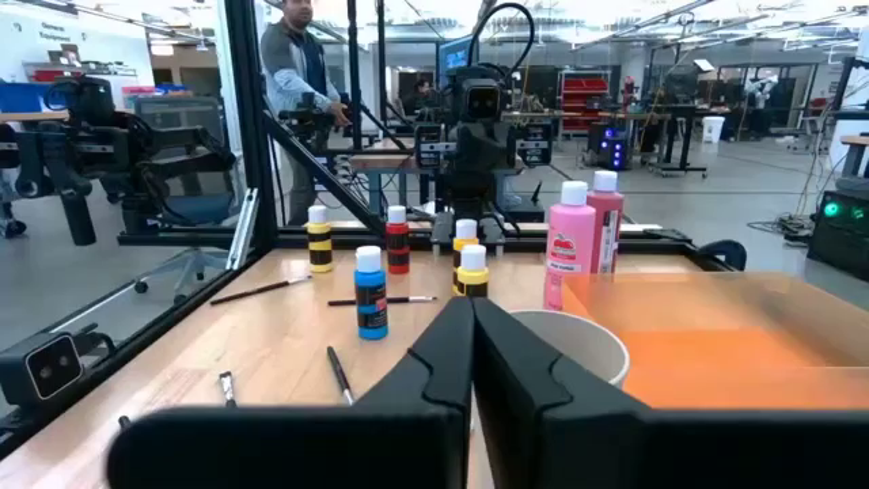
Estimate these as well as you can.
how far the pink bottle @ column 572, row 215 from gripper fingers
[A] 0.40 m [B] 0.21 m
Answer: A
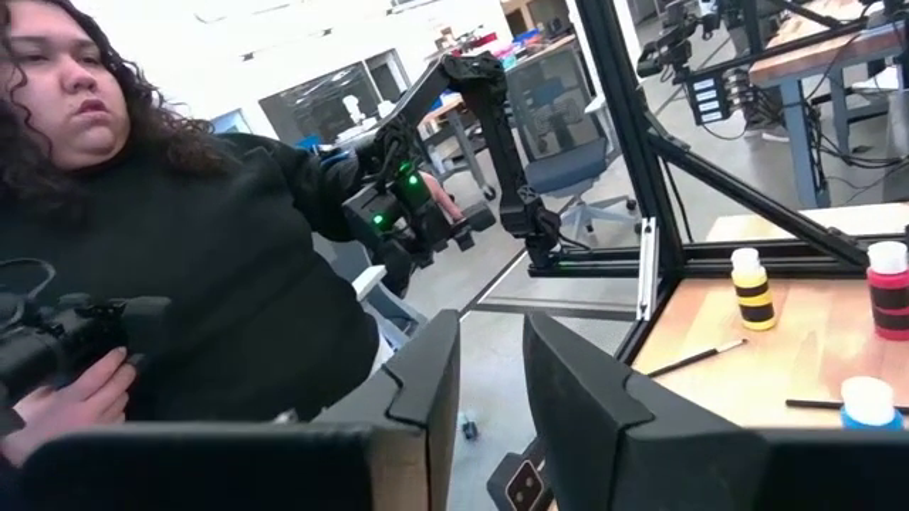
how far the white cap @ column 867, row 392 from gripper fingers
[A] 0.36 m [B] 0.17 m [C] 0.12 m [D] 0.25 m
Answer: A
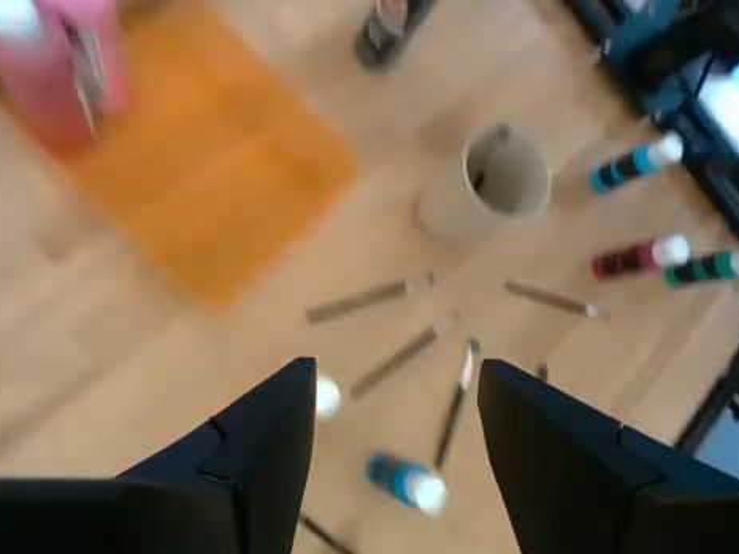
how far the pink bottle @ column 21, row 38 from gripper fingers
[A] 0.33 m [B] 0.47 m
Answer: A
